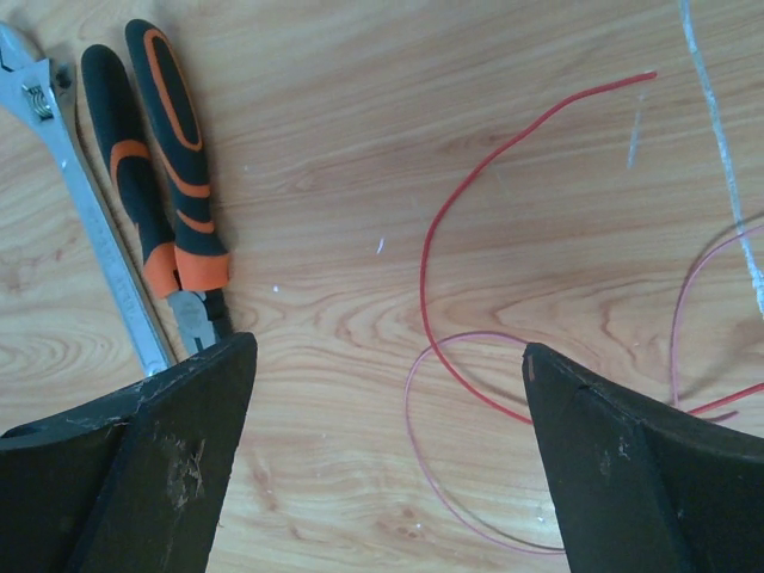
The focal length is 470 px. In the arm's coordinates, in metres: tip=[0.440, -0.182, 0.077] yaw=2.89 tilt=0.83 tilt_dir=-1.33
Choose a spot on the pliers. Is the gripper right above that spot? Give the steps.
Pliers: pixel (168, 167)
Spot straight below the gripper: (447, 317)
Error right in the picture ~ -0.133 m
Error up in the picture ~ 0.062 m
Picture right, in the arm's axes = (cos(yaw), sin(yaw)) = (cos(2.89), sin(2.89)) = (-0.969, 0.249)
Picture up, in the arm's axes = (-sin(yaw), cos(yaw)) = (-0.249, -0.969)
Move = error right * picture right + error up * picture up = -0.133 * (-0.969, 0.249) + 0.062 * (-0.249, -0.969) = (0.113, -0.093) m
Goal = tip + move = (0.440, -0.182) + (0.113, -0.093) = (0.553, -0.275) m
Length of the move = sqrt(0.113**2 + (-0.093)**2) = 0.146 m
Lined up (within 0.02 m)? 0.146 >= 0.02, so no
